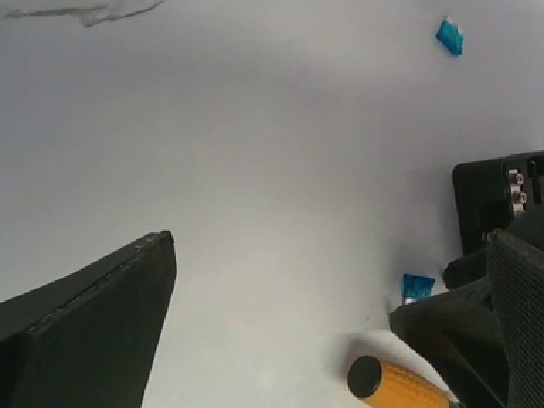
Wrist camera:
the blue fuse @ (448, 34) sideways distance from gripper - 2.9 in right
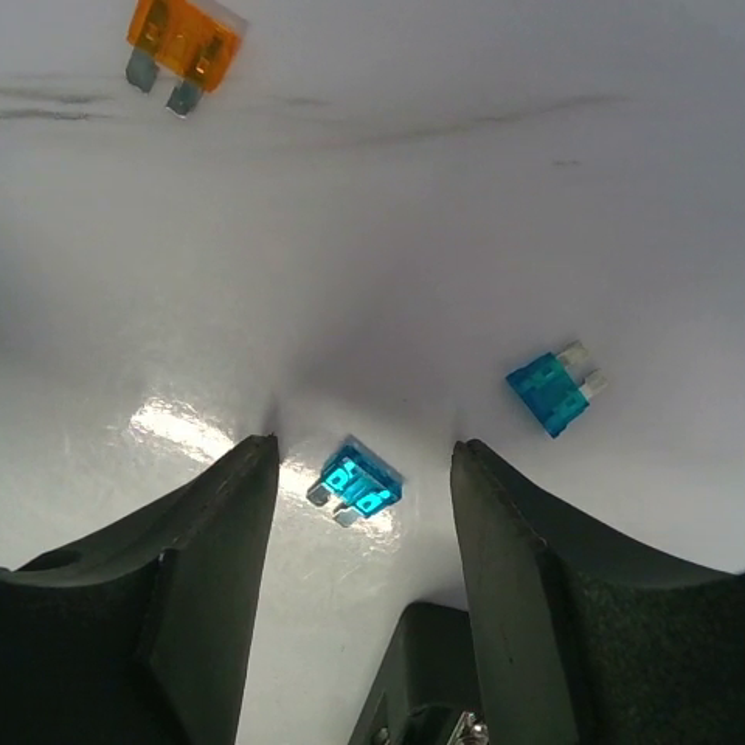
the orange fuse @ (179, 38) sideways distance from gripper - 1.2 in left
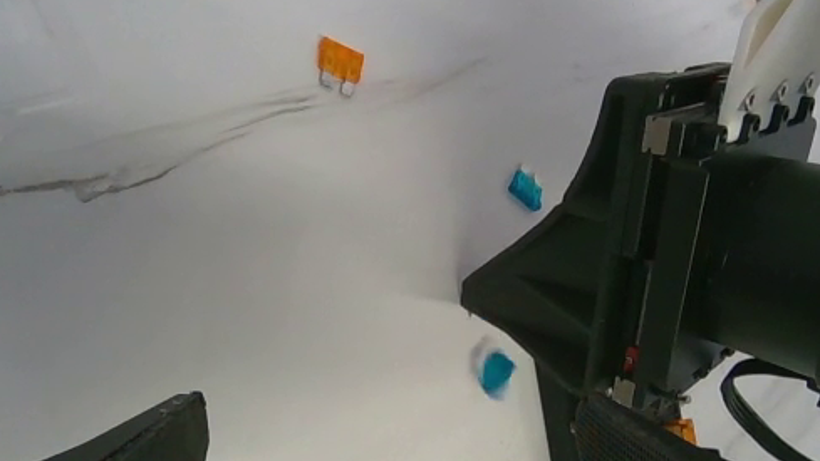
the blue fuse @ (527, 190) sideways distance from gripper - 2.8 in right
